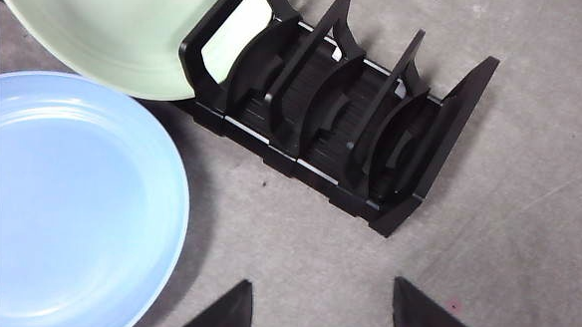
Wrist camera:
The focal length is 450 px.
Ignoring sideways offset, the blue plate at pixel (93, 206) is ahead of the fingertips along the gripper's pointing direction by 17 cm.
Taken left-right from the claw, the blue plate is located 15 cm to the left.
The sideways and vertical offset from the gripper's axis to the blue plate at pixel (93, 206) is 15 cm to the left and 5 cm down.
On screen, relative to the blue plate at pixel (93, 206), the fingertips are lower.
